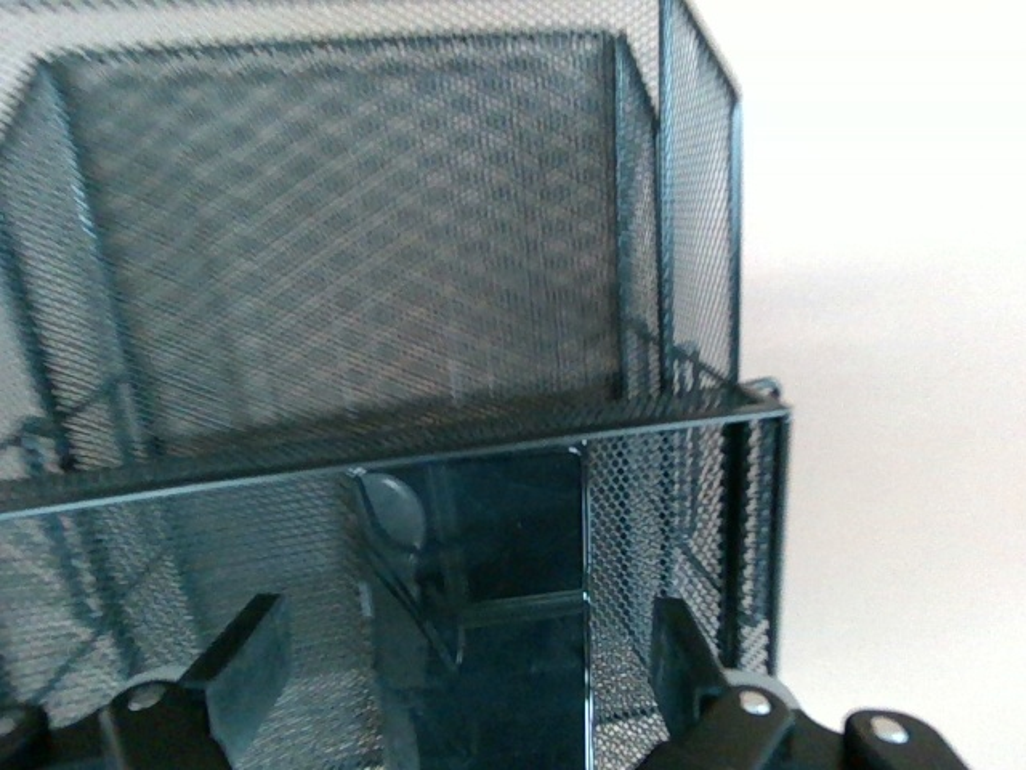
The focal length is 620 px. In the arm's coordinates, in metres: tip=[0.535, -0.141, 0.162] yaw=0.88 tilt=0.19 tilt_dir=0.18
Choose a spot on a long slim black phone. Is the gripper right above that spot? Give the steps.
Long slim black phone: pixel (481, 595)
Going straight down, the gripper lands at: (467, 562)
Error right in the picture ≈ 0.005 m
Error up in the picture ≈ -0.013 m
Picture right, in the arm's axes = (cos(yaw), sin(yaw)) = (cos(0.88), sin(0.88)) = (0.637, 0.771)
Picture up, in the arm's axes = (-sin(yaw), cos(yaw)) = (-0.771, 0.637)
Move = error right · picture right + error up · picture up = 0.005 · (0.637, 0.771) + (-0.013) · (-0.771, 0.637) = (0.013, -0.004) m
Goal = tip + move = (0.535, -0.141) + (0.013, -0.004) = (0.548, -0.145) m
Distance to move = √(0.013² + (-0.004)²) = 0.014 m
Lined up (within 0.02 m)? 0.014 < 0.02, so yes
